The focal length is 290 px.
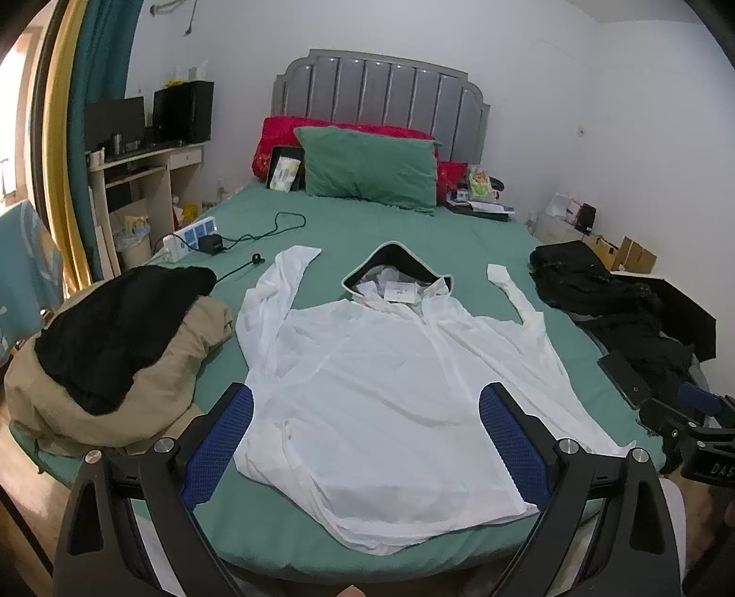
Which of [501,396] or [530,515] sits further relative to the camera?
[530,515]

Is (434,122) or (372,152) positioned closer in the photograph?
(372,152)

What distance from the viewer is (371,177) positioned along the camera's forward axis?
1238 mm

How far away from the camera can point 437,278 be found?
2.065 ft

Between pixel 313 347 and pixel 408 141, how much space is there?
1146mm

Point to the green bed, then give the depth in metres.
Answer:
[436, 229], 1.078 metres

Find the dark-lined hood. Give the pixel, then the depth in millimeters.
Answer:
[396, 265], 652 millimeters

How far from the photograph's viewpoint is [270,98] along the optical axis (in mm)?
1517

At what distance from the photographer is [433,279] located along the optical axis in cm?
63.2

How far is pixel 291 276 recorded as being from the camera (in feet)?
2.056

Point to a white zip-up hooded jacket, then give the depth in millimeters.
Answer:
(394, 385), 404 millimeters

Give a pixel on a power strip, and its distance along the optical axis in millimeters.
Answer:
[191, 236], 666 millimeters

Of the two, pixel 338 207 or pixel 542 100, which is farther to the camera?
pixel 542 100

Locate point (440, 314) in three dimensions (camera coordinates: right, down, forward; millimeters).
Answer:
(145, 31, 569)

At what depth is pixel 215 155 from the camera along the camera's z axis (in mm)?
1684

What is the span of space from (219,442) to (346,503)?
0.233 meters

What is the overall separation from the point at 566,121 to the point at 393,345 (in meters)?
2.520

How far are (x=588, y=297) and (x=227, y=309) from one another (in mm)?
832

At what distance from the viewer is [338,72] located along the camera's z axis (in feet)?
4.763

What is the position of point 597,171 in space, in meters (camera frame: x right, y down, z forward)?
(2.071, -1.150, 1.820)

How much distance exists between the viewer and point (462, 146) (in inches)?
68.77
